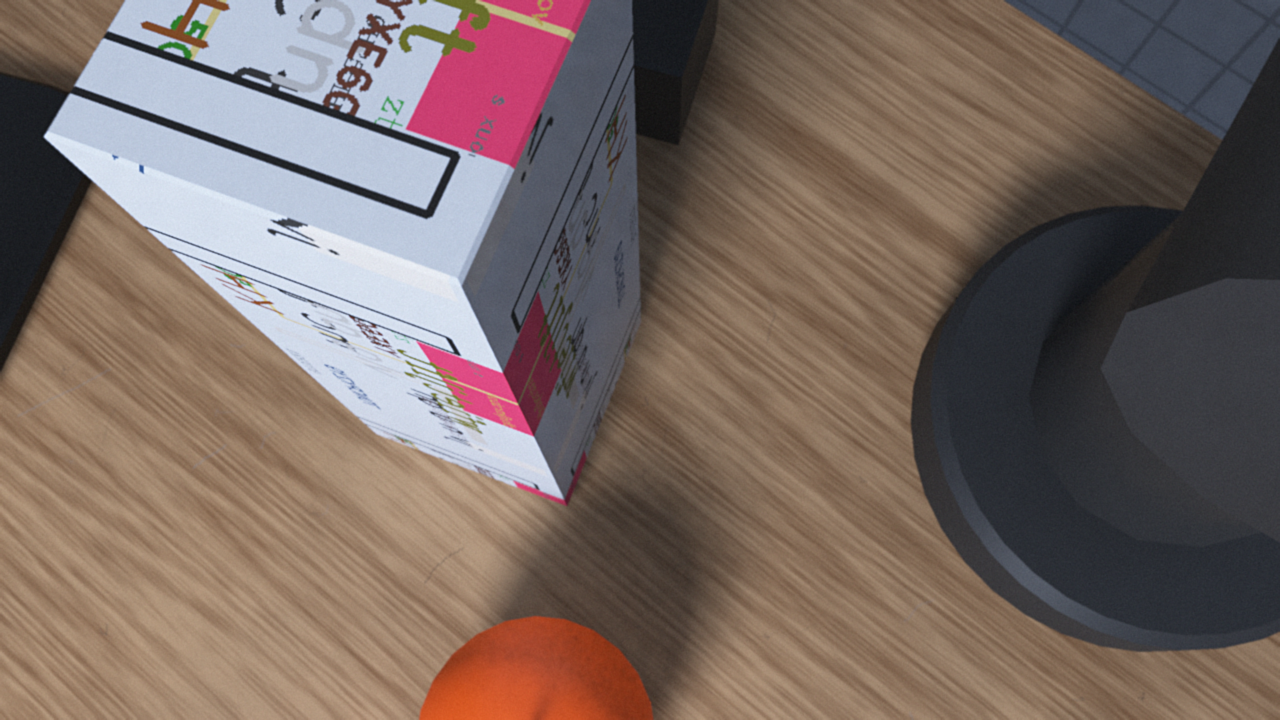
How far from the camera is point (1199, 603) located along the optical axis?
31.3 cm

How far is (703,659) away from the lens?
0.344 m

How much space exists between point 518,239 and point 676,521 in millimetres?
195

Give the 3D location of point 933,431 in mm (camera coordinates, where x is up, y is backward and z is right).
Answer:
(-22, -333, 92)

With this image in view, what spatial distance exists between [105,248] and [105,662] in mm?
146

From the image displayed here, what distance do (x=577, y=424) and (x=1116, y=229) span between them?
0.187m

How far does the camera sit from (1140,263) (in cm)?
26.8

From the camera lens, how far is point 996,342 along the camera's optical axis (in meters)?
0.337

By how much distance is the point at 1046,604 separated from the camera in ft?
1.046

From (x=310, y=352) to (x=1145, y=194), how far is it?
11.80 inches

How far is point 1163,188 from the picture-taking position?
0.390 metres

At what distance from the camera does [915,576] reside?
13.81 inches

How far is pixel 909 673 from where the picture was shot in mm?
342

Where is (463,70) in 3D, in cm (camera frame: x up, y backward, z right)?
(4.5, -16.7, -2.8)

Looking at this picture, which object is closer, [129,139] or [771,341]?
[129,139]

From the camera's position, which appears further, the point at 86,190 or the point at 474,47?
the point at 86,190

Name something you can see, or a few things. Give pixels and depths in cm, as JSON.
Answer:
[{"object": "box", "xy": [395, 201], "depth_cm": 16.0}]
